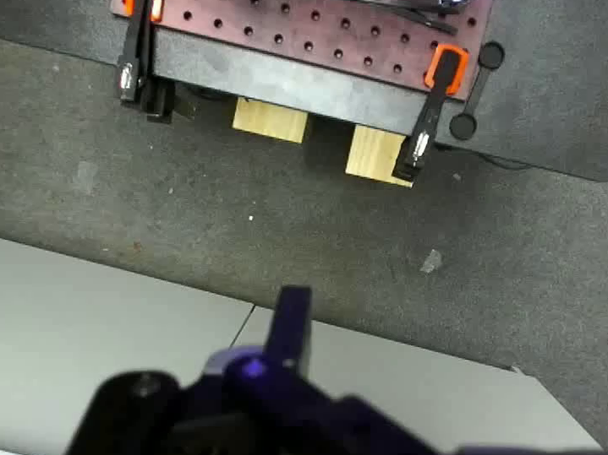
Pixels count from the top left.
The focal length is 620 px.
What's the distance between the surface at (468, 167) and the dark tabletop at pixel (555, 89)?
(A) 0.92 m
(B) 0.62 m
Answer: A
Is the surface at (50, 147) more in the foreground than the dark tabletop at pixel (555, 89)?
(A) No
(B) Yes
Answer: A
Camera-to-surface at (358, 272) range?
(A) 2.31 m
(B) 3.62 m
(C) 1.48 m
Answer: C
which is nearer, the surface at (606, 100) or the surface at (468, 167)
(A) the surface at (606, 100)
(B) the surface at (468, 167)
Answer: A
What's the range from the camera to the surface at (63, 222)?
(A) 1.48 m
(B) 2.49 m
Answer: A
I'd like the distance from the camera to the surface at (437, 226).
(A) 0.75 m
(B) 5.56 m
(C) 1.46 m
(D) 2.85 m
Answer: C
